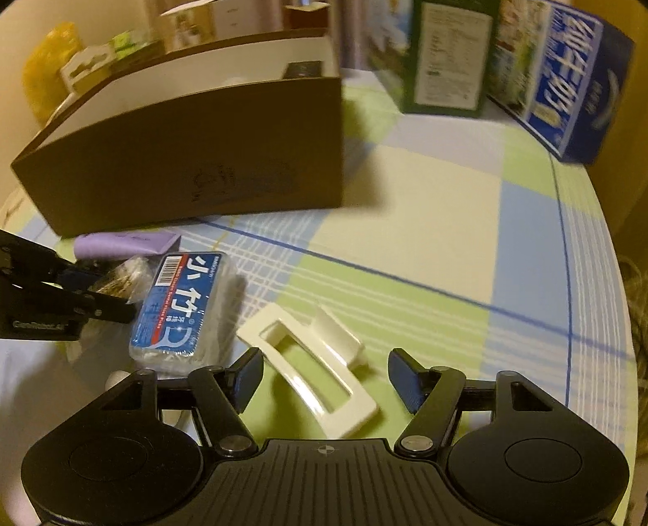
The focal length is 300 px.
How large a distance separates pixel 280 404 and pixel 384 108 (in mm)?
393

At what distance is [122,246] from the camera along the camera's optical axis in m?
0.231

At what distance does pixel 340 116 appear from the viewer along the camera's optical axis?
197mm

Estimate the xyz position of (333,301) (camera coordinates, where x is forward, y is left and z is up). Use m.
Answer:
(0.211, -0.006, -0.026)

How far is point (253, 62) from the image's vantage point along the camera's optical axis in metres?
0.355

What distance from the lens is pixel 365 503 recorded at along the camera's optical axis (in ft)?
0.131

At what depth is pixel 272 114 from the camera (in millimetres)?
193

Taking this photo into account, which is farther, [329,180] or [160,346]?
[329,180]

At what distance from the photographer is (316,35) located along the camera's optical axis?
12.95 inches

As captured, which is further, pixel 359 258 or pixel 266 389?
pixel 359 258

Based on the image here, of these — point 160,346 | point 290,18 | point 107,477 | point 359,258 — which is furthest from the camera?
point 290,18

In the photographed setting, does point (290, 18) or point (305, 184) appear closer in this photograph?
point (305, 184)

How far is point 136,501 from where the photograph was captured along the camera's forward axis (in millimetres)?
33

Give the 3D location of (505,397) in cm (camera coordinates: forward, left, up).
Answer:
(6.9, -5.0, -3.6)

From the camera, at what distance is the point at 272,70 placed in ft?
1.202

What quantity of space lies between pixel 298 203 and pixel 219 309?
117 millimetres

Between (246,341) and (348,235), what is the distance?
12.4cm

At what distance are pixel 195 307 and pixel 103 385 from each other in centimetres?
10.1

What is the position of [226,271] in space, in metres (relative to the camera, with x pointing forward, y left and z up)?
(0.201, 0.066, -0.006)

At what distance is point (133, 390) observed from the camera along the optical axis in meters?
0.073

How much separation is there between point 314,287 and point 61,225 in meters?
0.298

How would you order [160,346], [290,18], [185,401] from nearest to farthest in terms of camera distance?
[185,401] < [160,346] < [290,18]

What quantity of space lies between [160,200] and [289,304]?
0.506 ft
